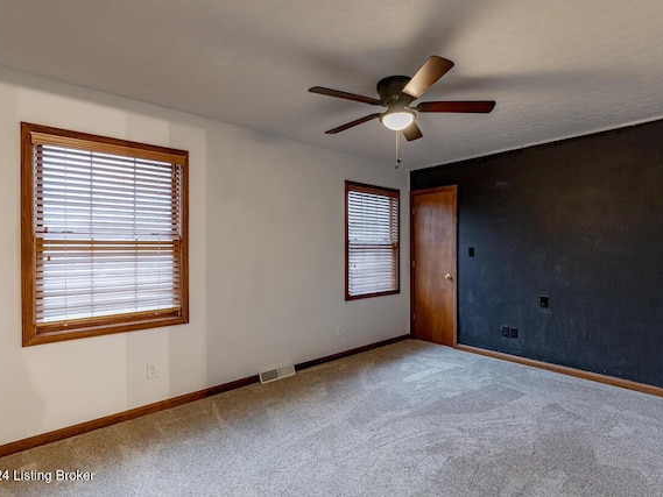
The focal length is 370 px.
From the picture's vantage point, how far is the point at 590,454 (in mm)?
2276

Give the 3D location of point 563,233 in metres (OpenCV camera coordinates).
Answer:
(2.40, -0.16, 3.75)

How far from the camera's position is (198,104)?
2937mm

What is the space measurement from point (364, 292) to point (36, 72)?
363 centimetres

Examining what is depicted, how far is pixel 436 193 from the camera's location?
487 cm

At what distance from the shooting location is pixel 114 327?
9.05ft

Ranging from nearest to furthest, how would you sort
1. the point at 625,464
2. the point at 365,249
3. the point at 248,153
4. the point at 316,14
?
the point at 316,14 → the point at 625,464 → the point at 248,153 → the point at 365,249

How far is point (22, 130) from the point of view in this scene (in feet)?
7.92

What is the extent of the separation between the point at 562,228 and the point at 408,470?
116 inches

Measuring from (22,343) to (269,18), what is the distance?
251 centimetres

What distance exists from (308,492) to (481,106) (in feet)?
8.19

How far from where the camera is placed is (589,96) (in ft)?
8.91

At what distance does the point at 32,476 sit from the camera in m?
2.14

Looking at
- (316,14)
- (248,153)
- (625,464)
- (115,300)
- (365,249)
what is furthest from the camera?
(365,249)

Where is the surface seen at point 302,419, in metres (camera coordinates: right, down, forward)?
(-0.22, 1.30, 2.79)

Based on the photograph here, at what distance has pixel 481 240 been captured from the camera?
440cm

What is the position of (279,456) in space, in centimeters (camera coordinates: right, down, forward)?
(-33, 131, 231)

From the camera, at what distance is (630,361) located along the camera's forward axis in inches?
131

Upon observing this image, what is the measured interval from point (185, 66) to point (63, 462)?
101 inches

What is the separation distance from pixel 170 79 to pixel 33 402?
2319mm

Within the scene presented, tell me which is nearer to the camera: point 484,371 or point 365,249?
point 484,371

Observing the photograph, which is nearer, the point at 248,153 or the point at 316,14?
the point at 316,14

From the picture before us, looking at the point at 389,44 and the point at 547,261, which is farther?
the point at 547,261
